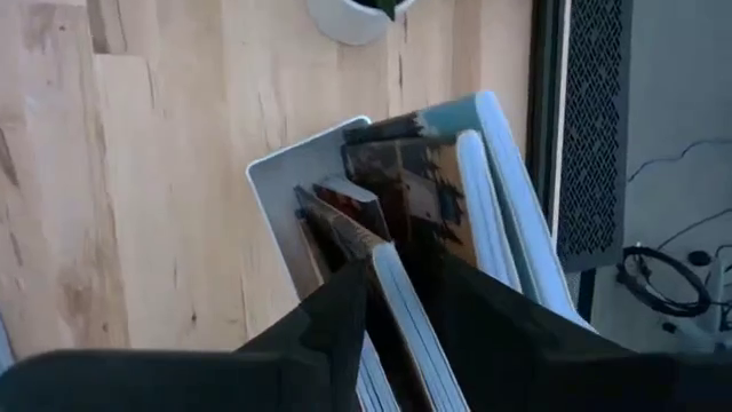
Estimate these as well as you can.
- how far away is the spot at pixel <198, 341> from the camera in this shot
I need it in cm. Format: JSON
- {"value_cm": 30.9}
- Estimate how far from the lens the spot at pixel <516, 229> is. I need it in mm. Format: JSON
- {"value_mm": 109}
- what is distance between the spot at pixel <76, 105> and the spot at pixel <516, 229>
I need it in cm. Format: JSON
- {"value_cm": 30.6}
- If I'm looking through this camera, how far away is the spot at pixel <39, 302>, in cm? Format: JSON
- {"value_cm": 27.5}
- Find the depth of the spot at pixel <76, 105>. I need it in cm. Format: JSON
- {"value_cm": 26.3}
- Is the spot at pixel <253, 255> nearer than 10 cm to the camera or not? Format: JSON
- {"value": false}
